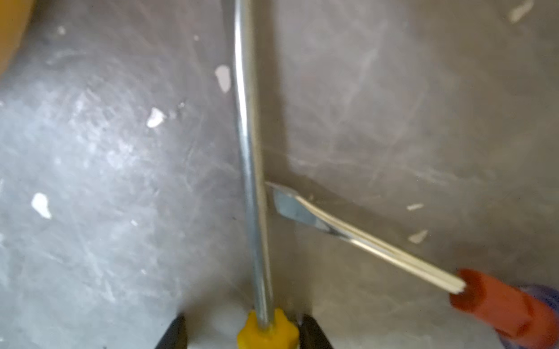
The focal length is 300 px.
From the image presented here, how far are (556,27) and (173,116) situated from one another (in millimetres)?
80

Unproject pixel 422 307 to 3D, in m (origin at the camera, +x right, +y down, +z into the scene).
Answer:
(0.042, 0.037, 0.102)

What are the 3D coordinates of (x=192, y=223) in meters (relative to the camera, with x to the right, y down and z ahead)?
(-0.023, 0.012, 0.077)

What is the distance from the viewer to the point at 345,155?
0.245 feet

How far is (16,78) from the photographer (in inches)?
2.17

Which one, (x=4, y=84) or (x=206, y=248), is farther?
(x=206, y=248)

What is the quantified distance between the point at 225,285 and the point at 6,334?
73mm

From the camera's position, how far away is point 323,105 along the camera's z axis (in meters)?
0.068

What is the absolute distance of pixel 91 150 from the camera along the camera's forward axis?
0.064 metres

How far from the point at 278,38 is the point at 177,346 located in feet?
0.251

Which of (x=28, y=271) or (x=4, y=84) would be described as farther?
(x=28, y=271)

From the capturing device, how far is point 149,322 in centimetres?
9.0

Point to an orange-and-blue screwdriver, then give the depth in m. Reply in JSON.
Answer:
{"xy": [507, 308], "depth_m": 0.085}

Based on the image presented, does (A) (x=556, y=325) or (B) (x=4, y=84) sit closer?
(B) (x=4, y=84)

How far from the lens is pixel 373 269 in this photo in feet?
0.302

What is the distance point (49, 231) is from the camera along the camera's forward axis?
0.072 meters

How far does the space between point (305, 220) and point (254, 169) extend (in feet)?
0.066

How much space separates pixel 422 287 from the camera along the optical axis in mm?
98
